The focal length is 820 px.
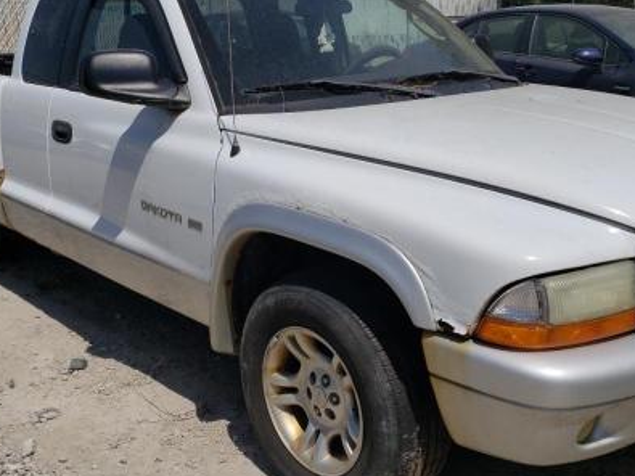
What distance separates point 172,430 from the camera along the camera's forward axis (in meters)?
3.62

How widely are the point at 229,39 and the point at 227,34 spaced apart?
0.05m

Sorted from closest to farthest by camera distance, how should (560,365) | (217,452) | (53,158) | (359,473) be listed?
(560,365)
(359,473)
(217,452)
(53,158)

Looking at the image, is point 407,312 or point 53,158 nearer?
point 407,312

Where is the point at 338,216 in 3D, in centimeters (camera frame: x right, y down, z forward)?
(7, -7, 264)

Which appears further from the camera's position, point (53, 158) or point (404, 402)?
point (53, 158)

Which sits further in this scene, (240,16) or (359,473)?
(240,16)

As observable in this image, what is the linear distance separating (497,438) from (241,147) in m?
1.41

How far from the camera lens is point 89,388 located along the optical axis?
13.3 feet

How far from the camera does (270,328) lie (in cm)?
299

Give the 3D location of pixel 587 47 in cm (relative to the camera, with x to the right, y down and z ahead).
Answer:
(262, -185, 792)

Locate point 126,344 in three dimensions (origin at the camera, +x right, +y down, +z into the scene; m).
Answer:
(-1.03, 0.58, 4.50)

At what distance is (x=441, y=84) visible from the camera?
365 centimetres

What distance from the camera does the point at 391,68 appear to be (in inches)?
144

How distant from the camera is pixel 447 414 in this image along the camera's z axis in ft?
8.15

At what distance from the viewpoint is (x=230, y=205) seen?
3.06 m

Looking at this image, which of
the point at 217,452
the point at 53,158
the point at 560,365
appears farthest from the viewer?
the point at 53,158

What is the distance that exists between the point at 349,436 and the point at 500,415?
676 millimetres

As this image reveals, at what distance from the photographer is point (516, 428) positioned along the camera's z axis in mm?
2330

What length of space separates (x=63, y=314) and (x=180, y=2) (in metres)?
2.31

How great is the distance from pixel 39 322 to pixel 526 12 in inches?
241

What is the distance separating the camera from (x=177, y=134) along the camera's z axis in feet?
10.9

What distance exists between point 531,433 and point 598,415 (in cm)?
20
